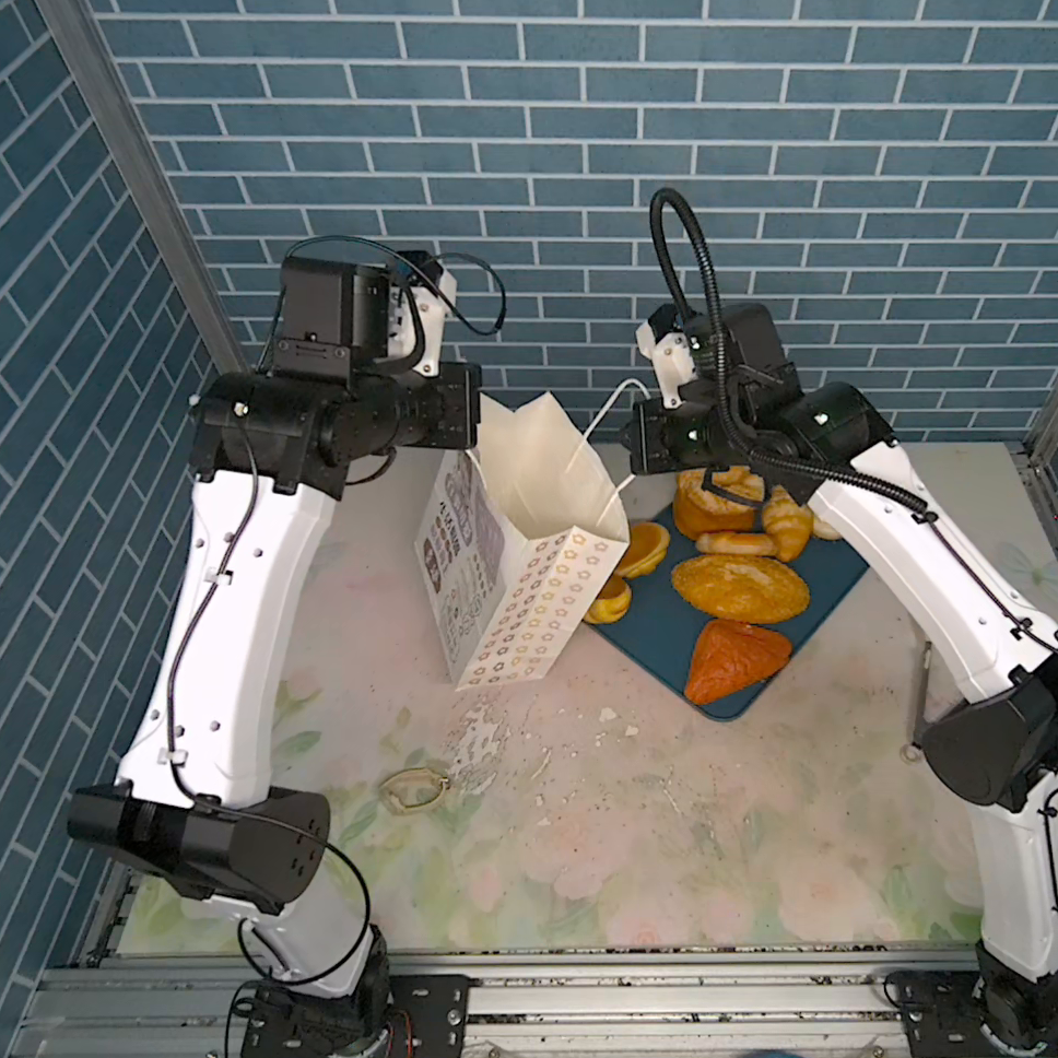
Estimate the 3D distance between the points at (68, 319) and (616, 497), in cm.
59.6
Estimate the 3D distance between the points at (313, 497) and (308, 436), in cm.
3.6
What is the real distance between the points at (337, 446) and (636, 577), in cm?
61.9
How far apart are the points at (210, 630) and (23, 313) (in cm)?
54.0
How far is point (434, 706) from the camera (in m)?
0.97
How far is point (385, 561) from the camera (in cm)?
111.4
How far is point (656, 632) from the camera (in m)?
1.03
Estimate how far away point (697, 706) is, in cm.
95.5
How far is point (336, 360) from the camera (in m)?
0.50
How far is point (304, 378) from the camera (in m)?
0.51
